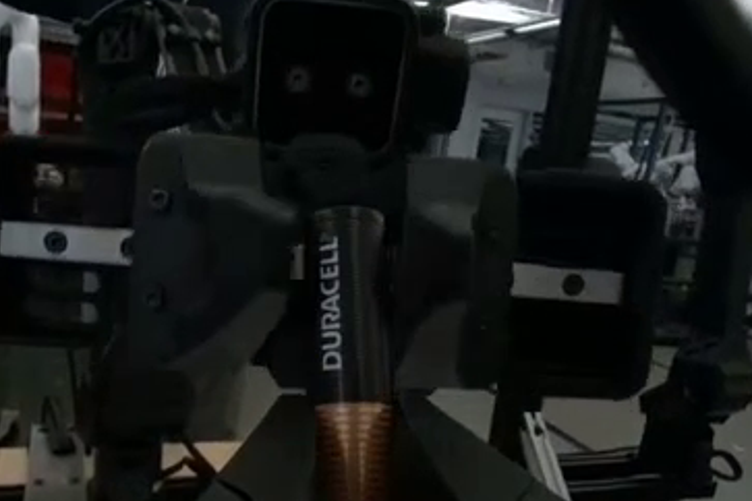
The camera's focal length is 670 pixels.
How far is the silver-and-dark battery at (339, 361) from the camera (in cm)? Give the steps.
Physical size ~ 1.1 cm
Opposite edges: (313, 362), (387, 360)
Size in the image = sqrt((387 - 313)**2 + (362 - 360)**2) = 74 px
Distance from the camera = focal length * physical size / size in the image = 670 * 1.1 / 74 = 10.0 cm
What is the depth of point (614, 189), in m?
0.191
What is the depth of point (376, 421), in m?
0.098
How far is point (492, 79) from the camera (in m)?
4.924
